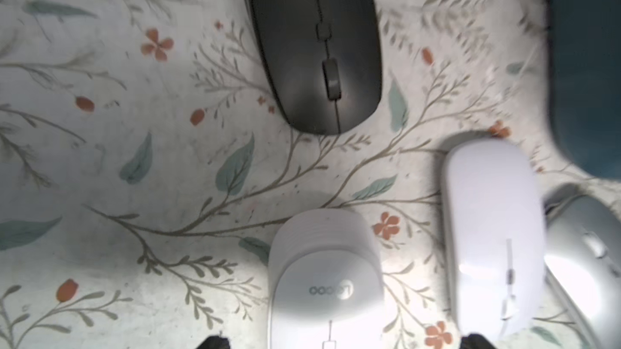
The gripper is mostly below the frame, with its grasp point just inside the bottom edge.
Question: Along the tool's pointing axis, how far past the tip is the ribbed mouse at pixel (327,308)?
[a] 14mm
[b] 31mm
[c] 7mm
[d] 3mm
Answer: b

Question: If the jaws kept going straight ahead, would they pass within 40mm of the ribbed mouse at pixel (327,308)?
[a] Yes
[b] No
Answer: a

